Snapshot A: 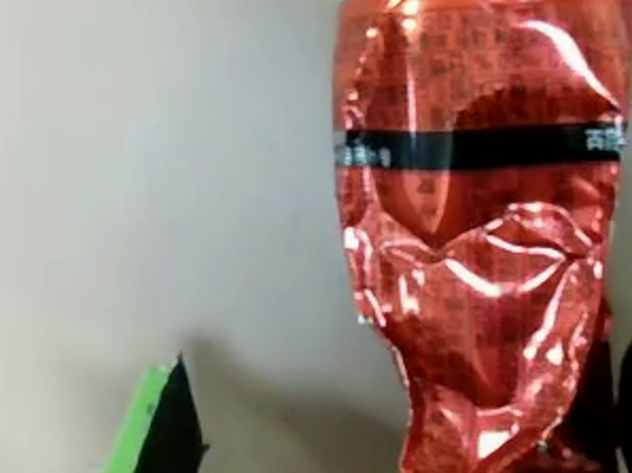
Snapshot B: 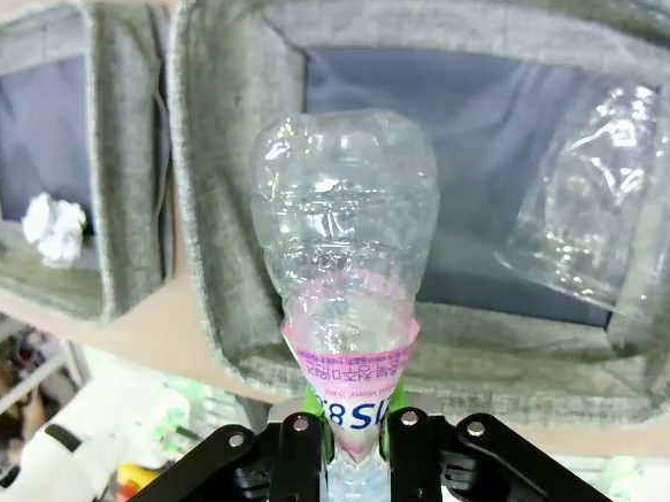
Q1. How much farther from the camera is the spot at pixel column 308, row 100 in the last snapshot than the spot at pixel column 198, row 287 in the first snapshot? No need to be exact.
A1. 74 millimeters

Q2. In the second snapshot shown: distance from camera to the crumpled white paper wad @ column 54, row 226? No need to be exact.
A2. Approx. 305 millimeters

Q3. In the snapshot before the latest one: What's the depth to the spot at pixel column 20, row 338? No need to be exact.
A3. Approx. 170 millimeters

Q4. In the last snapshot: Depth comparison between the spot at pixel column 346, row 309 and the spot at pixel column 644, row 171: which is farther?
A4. The spot at pixel column 644, row 171

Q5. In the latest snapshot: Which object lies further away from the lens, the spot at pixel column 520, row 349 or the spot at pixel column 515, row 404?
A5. The spot at pixel column 520, row 349

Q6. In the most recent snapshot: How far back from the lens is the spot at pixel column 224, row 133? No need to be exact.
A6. Approx. 221 millimeters

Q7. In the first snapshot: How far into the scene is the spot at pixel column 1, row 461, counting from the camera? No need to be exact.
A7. Approx. 175 millimeters

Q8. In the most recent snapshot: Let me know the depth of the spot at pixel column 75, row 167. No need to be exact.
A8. Approx. 305 millimeters

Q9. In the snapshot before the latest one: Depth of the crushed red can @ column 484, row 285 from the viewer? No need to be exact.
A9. Approx. 110 millimeters

